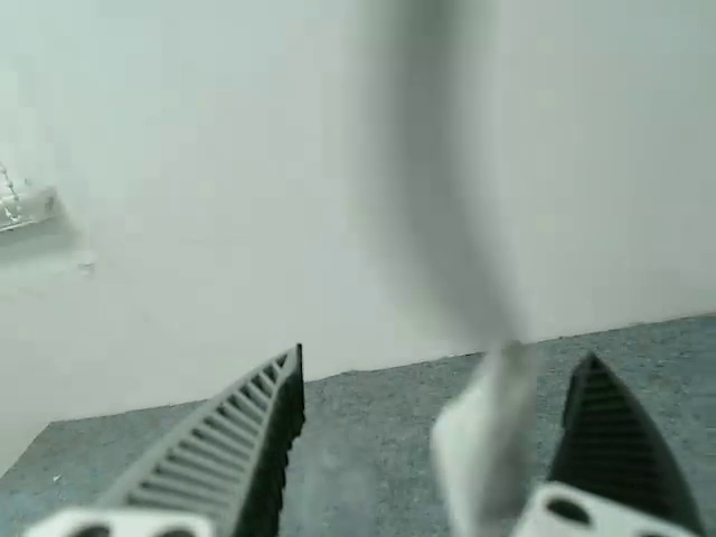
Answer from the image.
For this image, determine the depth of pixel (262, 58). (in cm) 46 cm
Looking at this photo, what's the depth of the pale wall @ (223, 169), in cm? 50 cm
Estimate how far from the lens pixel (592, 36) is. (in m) 0.44 m
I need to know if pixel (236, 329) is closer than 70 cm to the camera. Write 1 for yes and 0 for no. 1
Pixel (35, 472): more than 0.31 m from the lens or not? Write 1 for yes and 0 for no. 1
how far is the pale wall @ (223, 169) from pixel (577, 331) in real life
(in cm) 40 cm
